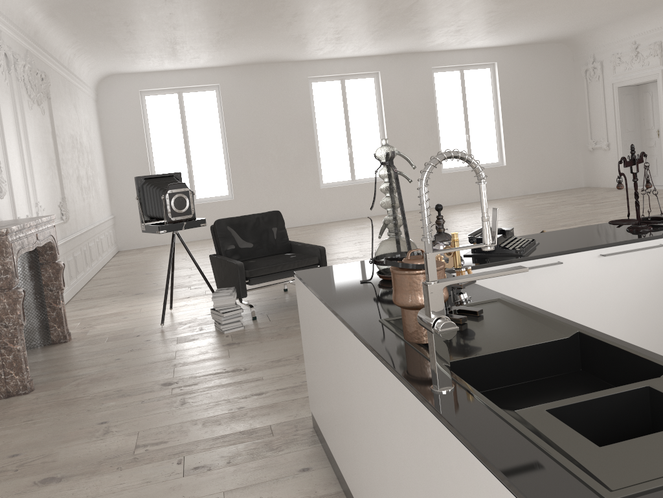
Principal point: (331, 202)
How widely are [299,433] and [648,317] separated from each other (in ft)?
6.45

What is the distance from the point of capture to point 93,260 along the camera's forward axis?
970 centimetres

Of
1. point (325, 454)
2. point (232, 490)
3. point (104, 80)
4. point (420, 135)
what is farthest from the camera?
point (420, 135)

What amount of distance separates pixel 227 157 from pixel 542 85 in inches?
326

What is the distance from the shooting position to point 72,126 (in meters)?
9.39

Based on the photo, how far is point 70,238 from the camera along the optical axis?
801 centimetres

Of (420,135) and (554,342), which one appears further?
(420,135)

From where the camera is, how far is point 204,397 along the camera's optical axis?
3.81 meters

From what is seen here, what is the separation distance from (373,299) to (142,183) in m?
4.28

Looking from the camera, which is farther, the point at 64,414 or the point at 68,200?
the point at 68,200

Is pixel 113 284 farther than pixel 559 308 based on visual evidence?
Yes

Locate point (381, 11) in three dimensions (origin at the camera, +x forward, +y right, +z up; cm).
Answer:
(956, 84, 319)

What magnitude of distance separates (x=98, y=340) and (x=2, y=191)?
1.69 m

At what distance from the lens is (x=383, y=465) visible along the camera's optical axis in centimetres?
180

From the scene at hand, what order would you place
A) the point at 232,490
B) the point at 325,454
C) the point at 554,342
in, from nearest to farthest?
the point at 554,342, the point at 232,490, the point at 325,454

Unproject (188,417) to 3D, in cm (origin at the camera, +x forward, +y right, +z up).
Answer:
(352, -88, -132)

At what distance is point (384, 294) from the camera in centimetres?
241

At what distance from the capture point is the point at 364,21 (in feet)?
33.0

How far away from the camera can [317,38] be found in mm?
11066

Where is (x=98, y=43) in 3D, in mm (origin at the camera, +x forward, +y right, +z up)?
(9508, -3867, 2654)

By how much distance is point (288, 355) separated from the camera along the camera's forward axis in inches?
176

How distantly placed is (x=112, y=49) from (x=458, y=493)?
10313mm

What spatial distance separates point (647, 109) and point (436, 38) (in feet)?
18.1
